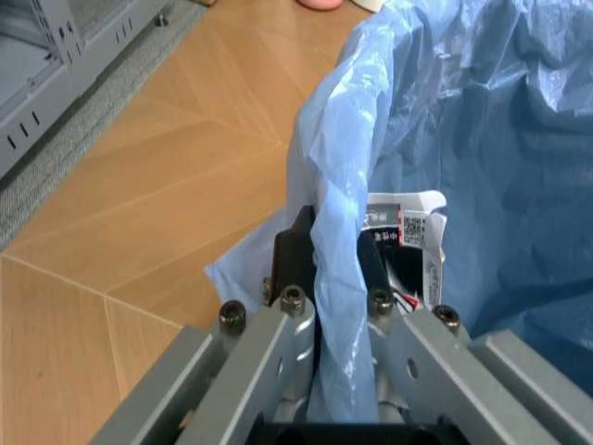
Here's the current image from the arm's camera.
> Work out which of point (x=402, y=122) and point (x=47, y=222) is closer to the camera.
Point (x=402, y=122) is in front.
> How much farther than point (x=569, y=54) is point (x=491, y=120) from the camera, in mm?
Roughly 28 mm farther from the camera.
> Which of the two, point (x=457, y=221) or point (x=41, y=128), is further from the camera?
My answer is point (x=41, y=128).
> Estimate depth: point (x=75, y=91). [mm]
Depth: 659 mm.
